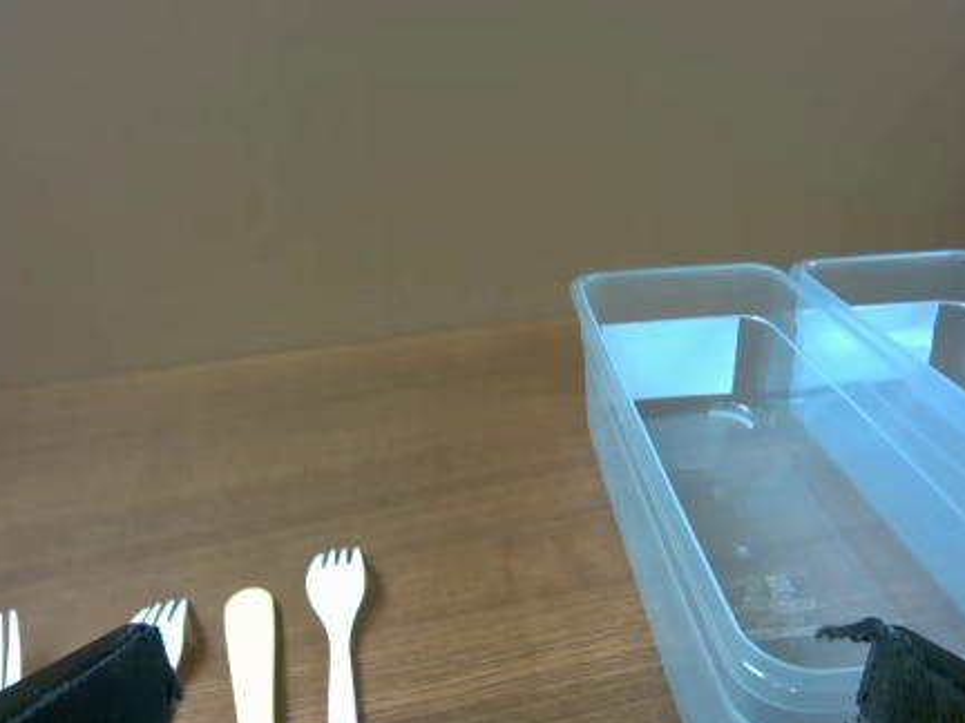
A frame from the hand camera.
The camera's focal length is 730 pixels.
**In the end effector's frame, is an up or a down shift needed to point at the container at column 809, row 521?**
down

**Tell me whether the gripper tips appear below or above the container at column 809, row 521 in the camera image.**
below

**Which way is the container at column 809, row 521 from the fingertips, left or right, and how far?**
15.5 centimetres to the right

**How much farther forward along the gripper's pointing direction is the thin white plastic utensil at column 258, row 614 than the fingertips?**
19.0 centimetres

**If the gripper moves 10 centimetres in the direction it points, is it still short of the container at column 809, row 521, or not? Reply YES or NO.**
YES

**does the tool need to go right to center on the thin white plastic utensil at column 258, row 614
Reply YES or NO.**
NO

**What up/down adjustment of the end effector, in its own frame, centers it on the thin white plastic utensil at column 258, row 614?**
16.6 centimetres down

